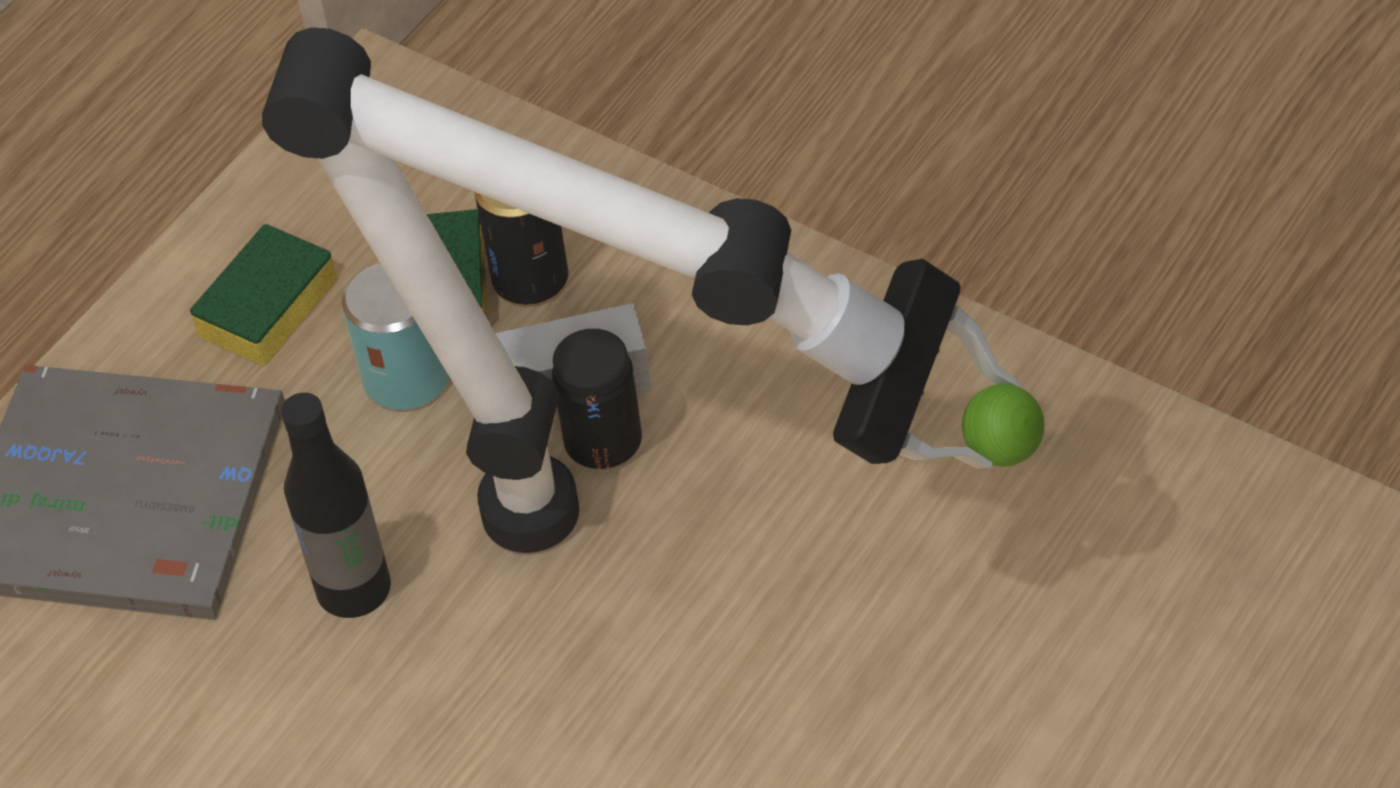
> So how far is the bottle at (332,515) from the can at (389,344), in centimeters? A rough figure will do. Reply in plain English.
Somewhere around 20 centimeters.
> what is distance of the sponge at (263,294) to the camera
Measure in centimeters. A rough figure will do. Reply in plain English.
Around 240 centimeters.
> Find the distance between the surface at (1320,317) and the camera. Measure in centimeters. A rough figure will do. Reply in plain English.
Maybe 339 centimeters.
